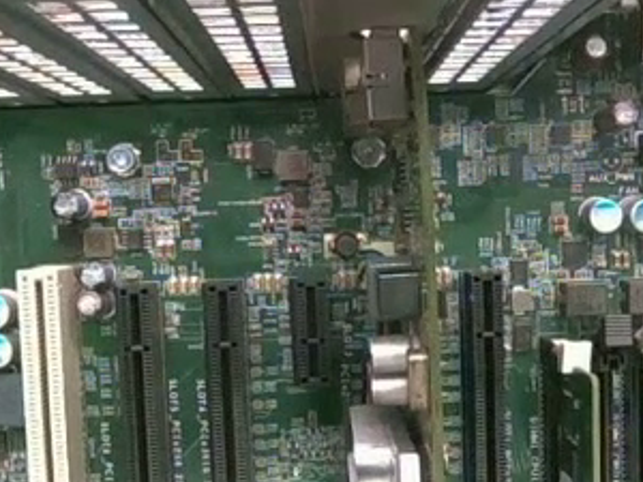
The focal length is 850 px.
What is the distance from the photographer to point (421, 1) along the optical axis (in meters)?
0.113

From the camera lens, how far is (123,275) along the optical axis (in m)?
0.204

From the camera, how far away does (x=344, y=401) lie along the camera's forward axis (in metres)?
0.204

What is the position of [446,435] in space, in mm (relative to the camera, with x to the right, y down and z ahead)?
(31, 47, 203)

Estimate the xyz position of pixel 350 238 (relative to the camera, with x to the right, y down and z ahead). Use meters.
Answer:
(0.007, 0.000, 0.203)

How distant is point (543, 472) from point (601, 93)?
93 millimetres

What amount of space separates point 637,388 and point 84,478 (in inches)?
5.30

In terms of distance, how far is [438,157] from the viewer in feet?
0.666

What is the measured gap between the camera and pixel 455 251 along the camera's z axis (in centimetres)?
20.3

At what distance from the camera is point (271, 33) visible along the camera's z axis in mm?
135

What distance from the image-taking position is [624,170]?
0.202 metres

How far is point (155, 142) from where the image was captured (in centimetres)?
20.3

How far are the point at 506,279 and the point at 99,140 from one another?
0.338 ft

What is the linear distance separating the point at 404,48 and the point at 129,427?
0.398 feet

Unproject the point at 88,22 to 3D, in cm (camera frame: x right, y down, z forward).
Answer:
(-3.3, -3.1, 12.2)

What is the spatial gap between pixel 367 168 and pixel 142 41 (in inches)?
3.08

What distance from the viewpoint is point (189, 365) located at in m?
0.204

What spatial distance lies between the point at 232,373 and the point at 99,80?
0.075 meters
